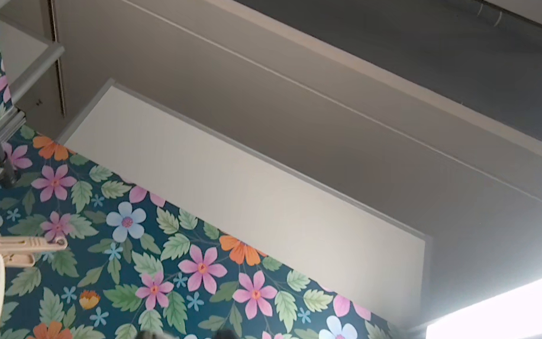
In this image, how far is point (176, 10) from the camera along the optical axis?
193.5 cm

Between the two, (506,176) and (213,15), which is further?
(506,176)

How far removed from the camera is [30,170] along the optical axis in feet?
2.663

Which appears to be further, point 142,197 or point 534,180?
point 534,180

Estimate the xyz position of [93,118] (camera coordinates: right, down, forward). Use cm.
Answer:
(-49.5, -13.1, 102.1)

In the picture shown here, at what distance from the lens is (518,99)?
7.226 ft

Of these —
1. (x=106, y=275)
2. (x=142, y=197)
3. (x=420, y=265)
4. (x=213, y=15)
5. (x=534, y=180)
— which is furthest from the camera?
(x=534, y=180)

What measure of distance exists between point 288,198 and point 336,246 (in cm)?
16.3

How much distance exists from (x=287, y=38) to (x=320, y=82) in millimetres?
279

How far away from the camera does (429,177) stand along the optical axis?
7.712ft

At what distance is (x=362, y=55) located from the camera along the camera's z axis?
1976 mm

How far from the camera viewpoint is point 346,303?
3.283ft

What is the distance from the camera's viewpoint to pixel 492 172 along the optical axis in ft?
7.245

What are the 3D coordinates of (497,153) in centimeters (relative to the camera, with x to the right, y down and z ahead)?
(102.9, -8.6, 211.7)

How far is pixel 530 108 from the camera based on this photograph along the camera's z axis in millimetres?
2205

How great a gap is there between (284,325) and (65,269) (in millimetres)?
469

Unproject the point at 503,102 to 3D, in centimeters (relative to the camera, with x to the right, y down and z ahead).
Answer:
(109.0, -32.1, 216.2)

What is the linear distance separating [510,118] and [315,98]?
0.884 metres

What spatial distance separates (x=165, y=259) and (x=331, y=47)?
4.540ft

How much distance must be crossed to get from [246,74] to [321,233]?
49.04 inches

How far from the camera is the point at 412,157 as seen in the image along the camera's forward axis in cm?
227.5

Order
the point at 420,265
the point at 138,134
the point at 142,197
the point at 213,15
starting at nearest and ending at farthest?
the point at 142,197, the point at 138,134, the point at 420,265, the point at 213,15

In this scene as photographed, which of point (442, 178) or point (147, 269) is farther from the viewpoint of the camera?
point (442, 178)
